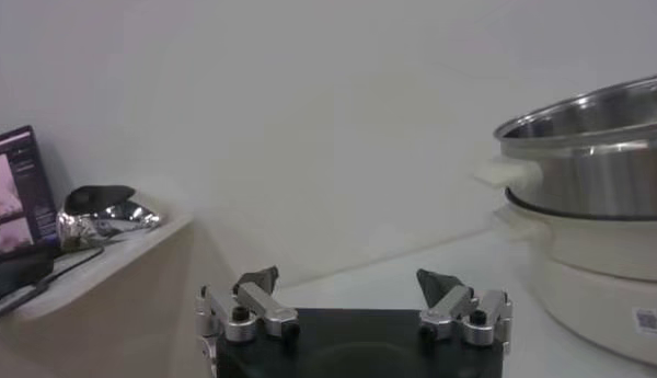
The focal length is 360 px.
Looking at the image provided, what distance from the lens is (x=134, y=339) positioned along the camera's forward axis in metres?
0.82

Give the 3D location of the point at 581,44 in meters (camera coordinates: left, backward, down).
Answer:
(-0.445, -0.615, -0.253)

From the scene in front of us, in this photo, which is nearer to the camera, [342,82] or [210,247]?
[342,82]

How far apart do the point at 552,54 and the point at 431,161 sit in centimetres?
28.0

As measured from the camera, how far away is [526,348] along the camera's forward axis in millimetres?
389

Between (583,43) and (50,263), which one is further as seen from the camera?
(583,43)

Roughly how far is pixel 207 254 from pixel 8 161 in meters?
0.43

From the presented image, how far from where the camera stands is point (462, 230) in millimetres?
708

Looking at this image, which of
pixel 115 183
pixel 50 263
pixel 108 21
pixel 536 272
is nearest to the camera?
pixel 536 272

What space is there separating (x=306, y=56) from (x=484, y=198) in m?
0.43

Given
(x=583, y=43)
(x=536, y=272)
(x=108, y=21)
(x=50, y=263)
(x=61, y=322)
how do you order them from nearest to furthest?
1. (x=536, y=272)
2. (x=50, y=263)
3. (x=583, y=43)
4. (x=108, y=21)
5. (x=61, y=322)

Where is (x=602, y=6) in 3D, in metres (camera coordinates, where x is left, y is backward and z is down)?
(-0.468, -0.597, -0.312)

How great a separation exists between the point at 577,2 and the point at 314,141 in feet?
1.69

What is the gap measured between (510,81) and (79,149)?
85.5 centimetres

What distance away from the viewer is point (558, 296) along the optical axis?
378 millimetres

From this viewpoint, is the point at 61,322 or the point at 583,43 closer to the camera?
the point at 583,43

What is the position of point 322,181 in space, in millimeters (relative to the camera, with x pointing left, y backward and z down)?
(12, -710, -15)

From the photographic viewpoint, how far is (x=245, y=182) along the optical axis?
724 mm

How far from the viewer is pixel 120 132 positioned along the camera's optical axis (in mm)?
724

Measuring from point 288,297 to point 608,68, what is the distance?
0.71 m

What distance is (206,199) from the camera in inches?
29.08

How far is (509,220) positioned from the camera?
392 mm

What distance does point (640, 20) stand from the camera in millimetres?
595
